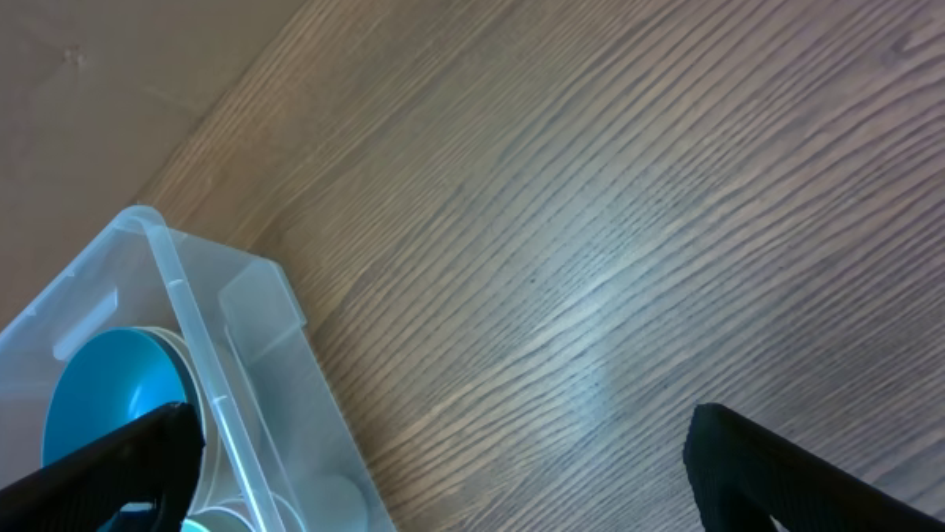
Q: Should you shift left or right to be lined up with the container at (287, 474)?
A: left
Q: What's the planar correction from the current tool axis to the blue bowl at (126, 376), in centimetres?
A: left by 26.5; down by 21.0
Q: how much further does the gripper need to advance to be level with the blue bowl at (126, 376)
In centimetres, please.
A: 27.4
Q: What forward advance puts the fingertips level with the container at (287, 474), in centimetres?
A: 15.4
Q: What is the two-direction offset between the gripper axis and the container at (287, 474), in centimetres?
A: left by 9.2; down by 18.6
